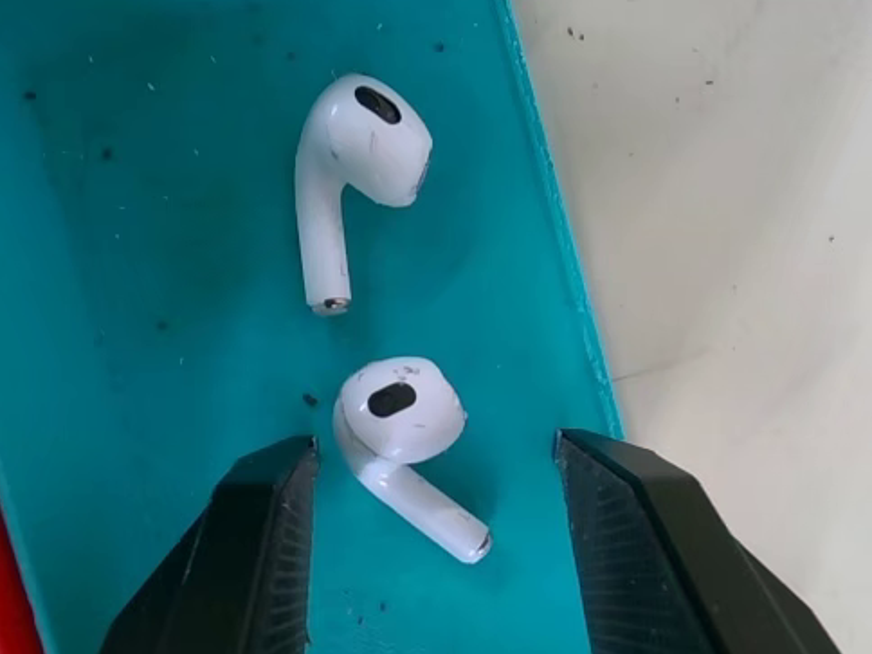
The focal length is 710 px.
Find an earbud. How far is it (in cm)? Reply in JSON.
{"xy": [364, 137], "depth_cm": 10.3}
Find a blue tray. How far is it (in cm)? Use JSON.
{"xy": [96, 119], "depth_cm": 12.0}
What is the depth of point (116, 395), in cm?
12.2
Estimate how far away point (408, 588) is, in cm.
12.2
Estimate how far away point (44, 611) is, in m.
0.09
